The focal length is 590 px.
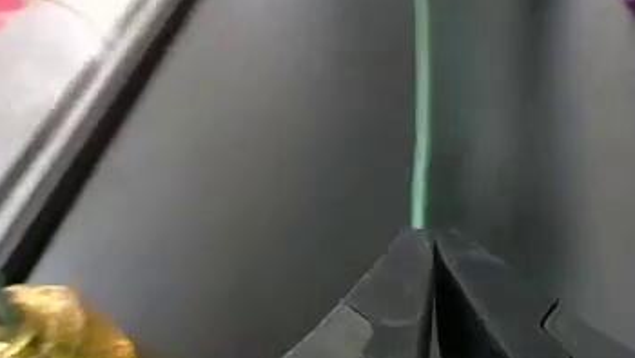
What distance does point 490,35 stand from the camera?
525 millimetres

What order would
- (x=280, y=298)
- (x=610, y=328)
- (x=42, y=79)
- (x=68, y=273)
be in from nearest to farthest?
1. (x=610, y=328)
2. (x=280, y=298)
3. (x=68, y=273)
4. (x=42, y=79)

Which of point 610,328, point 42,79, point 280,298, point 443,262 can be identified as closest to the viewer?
point 443,262

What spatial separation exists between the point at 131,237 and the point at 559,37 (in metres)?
0.41

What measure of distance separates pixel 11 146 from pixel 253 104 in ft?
5.40

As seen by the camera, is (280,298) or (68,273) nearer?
(280,298)

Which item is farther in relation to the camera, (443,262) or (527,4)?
(527,4)

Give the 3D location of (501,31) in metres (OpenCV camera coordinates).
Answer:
(0.171, -0.136, 0.524)

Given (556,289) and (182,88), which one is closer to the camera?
(556,289)

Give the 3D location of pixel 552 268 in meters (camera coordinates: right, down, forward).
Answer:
(0.159, 0.060, 0.386)

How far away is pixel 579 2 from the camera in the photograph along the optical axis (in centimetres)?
52.1

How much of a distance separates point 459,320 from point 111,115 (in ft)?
1.78

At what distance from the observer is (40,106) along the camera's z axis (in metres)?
2.00

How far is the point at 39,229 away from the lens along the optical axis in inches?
20.28

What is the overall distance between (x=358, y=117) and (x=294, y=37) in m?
0.13

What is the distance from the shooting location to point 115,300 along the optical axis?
0.46 meters

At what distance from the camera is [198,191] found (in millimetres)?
504

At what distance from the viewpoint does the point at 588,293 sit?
0.37 metres

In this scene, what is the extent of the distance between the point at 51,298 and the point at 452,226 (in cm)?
26.9

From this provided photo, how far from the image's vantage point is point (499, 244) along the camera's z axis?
1.329 ft

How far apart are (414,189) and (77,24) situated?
208.9cm

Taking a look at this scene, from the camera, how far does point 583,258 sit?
383 mm

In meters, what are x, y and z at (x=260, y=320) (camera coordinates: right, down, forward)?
(-0.038, 0.098, 0.421)
